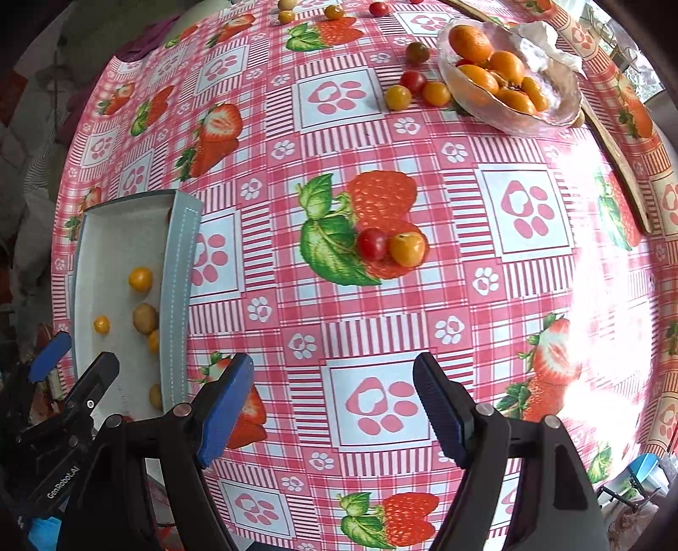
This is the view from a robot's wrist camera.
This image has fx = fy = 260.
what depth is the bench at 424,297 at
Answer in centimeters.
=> 16.1 centimeters
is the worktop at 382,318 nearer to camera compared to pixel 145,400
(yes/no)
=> Yes
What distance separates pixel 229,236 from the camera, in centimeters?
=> 19.4 centimeters
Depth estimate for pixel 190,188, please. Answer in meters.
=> 0.205 meters
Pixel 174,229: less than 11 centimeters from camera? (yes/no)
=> No
